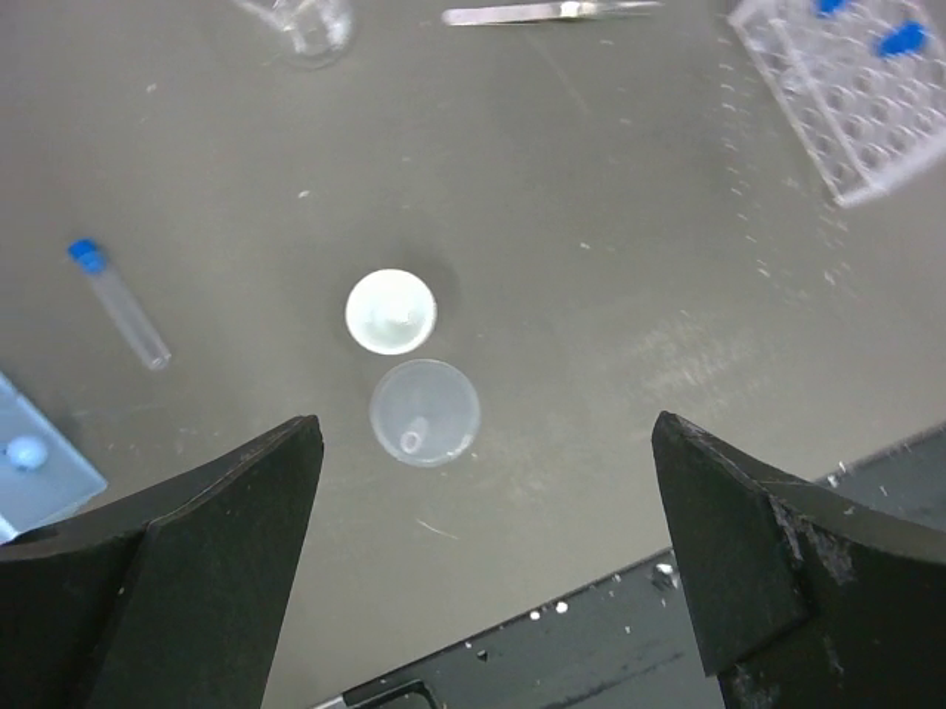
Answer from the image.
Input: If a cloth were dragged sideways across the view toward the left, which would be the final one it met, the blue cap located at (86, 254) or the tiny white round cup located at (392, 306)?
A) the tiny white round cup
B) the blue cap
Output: B
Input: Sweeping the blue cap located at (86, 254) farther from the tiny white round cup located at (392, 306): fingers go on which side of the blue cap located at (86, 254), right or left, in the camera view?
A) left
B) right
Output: B
